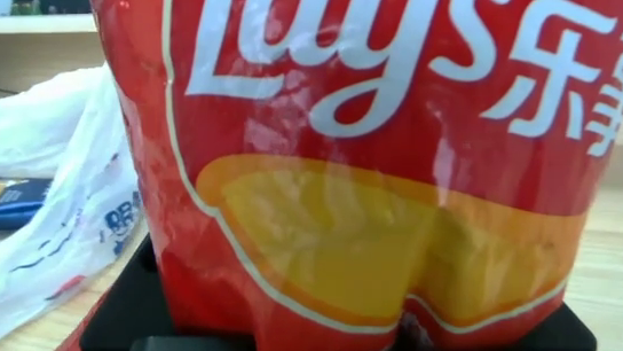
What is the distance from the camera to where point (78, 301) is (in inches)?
10.02

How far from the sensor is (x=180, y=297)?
66 millimetres

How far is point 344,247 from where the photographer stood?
0.056 meters

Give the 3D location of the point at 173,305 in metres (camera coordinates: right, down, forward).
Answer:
(-0.025, 0.024, 0.067)

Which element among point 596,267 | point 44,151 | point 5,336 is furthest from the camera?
point 44,151

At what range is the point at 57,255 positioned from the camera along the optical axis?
24.3cm

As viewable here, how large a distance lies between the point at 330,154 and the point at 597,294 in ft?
0.989

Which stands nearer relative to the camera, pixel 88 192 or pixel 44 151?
pixel 88 192

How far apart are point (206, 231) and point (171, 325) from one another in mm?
23

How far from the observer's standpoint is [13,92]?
0.605 metres

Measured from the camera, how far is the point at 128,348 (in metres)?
0.062

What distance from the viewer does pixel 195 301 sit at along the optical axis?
6.4 cm

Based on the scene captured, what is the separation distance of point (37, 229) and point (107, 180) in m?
0.072

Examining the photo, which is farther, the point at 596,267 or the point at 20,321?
the point at 596,267

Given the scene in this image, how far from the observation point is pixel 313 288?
0.058 m

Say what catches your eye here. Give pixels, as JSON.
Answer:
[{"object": "chip bag", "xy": [383, 174]}]

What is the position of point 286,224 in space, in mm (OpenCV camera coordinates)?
(-4, 7, 55)
